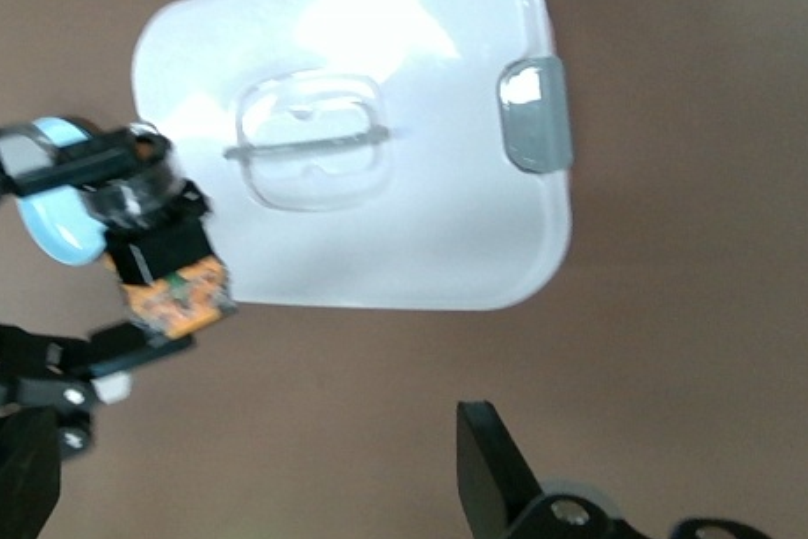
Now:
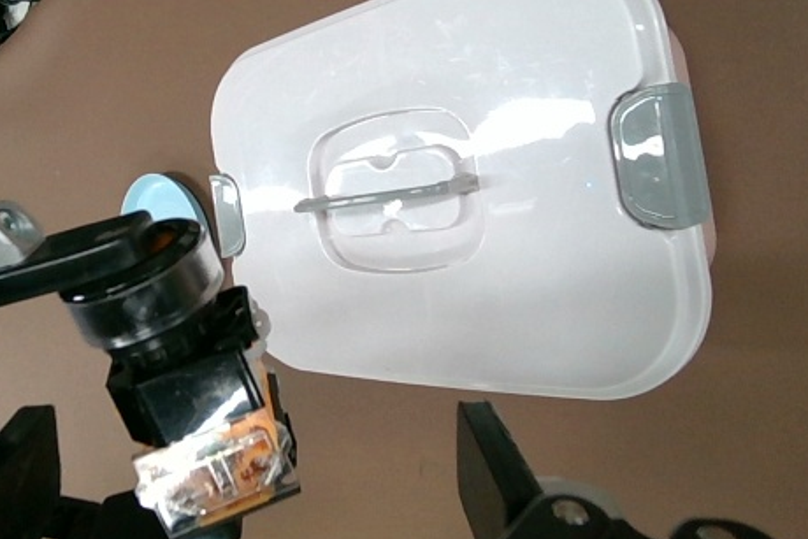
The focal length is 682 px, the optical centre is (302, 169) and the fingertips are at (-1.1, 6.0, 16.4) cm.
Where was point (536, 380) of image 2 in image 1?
[427, 296]
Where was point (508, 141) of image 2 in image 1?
[415, 99]
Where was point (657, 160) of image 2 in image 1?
[536, 118]
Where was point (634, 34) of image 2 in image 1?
[521, 13]
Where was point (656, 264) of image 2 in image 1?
[530, 200]
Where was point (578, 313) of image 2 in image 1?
[466, 241]
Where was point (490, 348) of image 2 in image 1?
[394, 272]
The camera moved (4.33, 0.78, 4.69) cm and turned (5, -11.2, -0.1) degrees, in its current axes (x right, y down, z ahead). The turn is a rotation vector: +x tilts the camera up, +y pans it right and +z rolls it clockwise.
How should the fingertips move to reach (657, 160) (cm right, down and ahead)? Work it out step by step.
In image 1: (536, 118)
Lens distortion: too large to triangulate
Depth ≈ 30.9 cm
Right of the camera = (x - centre x) × depth / focal length = (657 - 302) × 30.9 / 682 = 16.1 cm
Down from the camera = (y - centre y) × depth / focal length = (160 - 169) × 30.9 / 682 = -0.4 cm
From the fingertips = (right, down, depth) - fingertips = (16.1, -0.4, 30.9) - (-1.1, 6.0, 16.4) = (17.2, -6.4, 14.5) cm
Is that point where the fingertips would close? no
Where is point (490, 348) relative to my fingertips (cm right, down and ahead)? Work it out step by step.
In image 1: (394, 272)
Lens distortion: small
Without the rotation = (394, 272) rotated by (-5, 11.2, 0.1) degrees = (538, 341)
Disparity in x = 538 - 490 = 48 px
Pixels from centre = 538 - 302 = 236 px
Depth = (focal length × move right - pixels from centre × move ahead) / disparity = (682 × 4.33 - 236 × 4.69) / 48 = (2953.06 - 1106.84) / 48 = 1846.22 / 48 = 38.5 cm
Right of the camera = (x - centre x) × depth / focal length = (490 - 302) × 38.5 / 682 = 10.6 cm
Down from the camera = (y - centre y) × depth / focal length = (348 - 169) × 38.5 / 682 = 10.1 cm
From the fingertips = (right, down, depth) - fingertips = (10.6, 10.1, 38.5) - (-1.1, 6.0, 16.4) = (11.7, 4.1, 22.1) cm
Is that point where the fingertips would close? no
